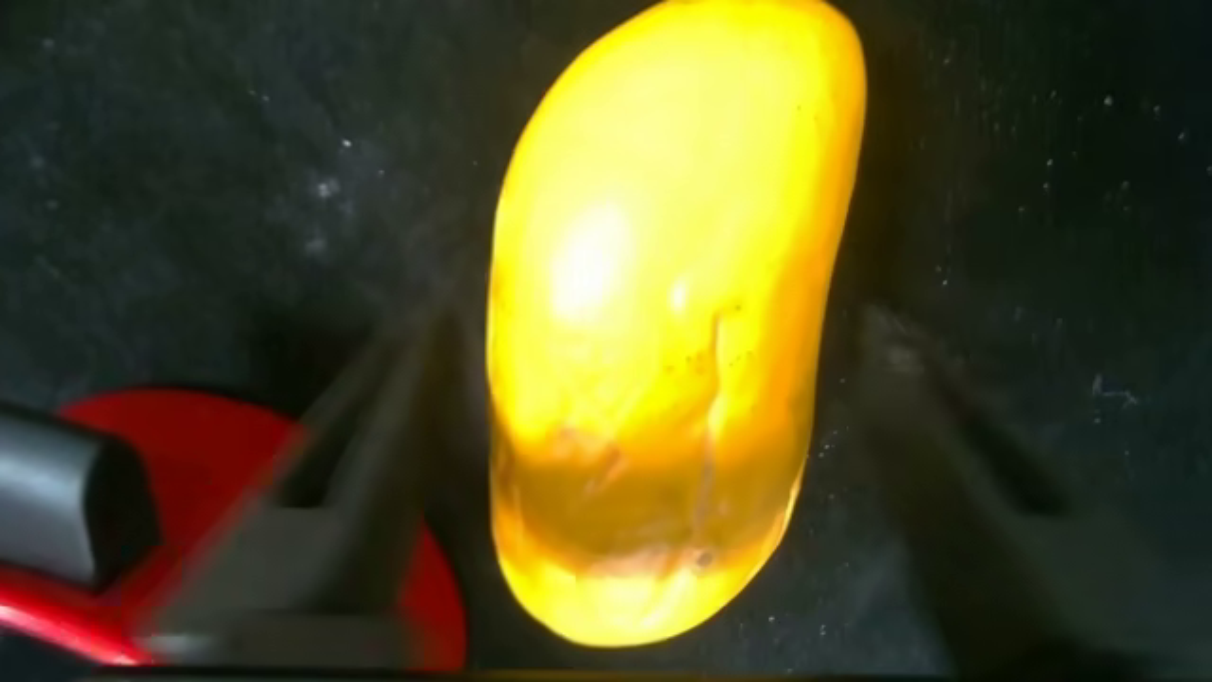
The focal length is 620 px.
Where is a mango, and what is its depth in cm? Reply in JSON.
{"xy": [663, 304], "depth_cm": 8.1}
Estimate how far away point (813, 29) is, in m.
0.080
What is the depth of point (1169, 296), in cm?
11.9
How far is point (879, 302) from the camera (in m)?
0.125
